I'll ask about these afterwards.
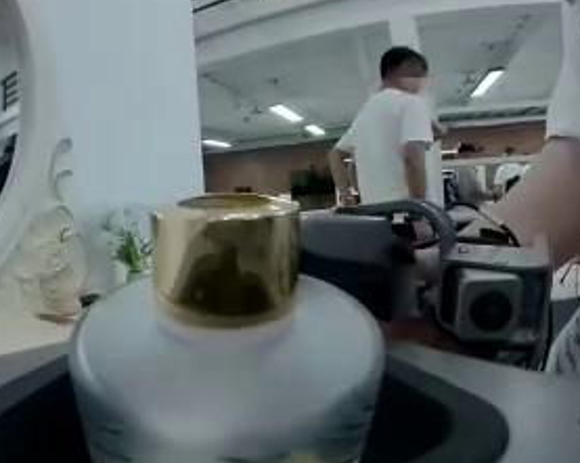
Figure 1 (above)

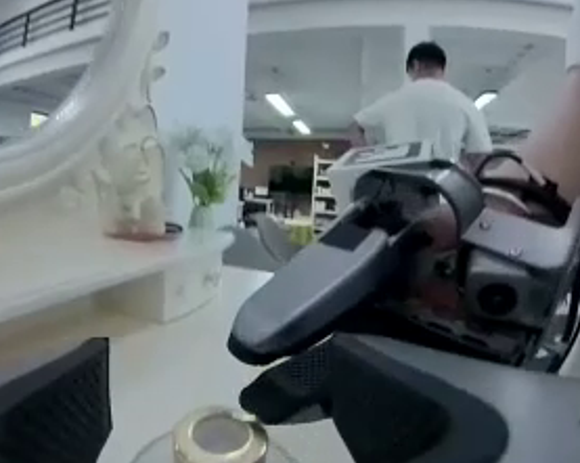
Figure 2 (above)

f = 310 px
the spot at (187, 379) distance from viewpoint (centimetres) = 26.6
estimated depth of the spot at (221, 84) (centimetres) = 75.8
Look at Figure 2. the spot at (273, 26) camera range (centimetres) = 263.2
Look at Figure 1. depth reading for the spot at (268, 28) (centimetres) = 263.5
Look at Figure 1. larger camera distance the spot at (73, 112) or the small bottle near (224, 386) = spot at (73, 112)
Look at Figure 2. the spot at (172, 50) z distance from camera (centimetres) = 46.9
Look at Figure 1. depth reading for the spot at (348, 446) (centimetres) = 8.0
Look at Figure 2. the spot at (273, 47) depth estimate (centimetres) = 309.9
